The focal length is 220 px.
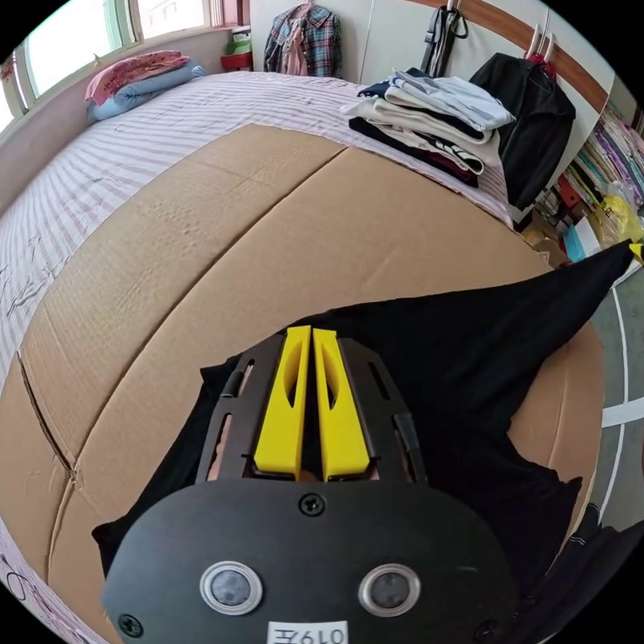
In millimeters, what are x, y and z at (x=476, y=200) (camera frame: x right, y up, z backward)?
(331, 258, -376)

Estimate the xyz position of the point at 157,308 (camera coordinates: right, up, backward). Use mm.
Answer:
(-181, 16, -208)

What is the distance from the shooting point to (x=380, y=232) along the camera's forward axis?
0.274m

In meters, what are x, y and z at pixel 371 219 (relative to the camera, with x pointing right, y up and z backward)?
(0.067, 0.137, -0.282)

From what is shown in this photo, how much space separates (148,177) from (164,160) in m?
0.069

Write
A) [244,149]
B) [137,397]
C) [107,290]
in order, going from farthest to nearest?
[244,149] → [107,290] → [137,397]

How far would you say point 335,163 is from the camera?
333 millimetres

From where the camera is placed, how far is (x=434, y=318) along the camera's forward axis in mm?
227

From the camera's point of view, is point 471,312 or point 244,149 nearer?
point 471,312

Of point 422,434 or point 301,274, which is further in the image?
point 301,274

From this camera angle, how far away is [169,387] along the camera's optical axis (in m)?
0.180

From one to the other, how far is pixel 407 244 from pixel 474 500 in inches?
11.88

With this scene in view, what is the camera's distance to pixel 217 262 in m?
0.237

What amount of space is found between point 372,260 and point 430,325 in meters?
0.098

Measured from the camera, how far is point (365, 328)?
0.215 metres

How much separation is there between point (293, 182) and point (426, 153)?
336 mm

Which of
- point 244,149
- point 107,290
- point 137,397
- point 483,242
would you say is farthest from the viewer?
point 244,149

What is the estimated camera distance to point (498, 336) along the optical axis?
0.226m

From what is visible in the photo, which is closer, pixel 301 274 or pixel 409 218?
pixel 301 274

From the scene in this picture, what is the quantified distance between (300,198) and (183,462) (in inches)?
13.39

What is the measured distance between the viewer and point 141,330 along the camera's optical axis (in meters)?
0.197

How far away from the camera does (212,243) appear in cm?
24.6

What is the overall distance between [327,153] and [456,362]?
393 millimetres
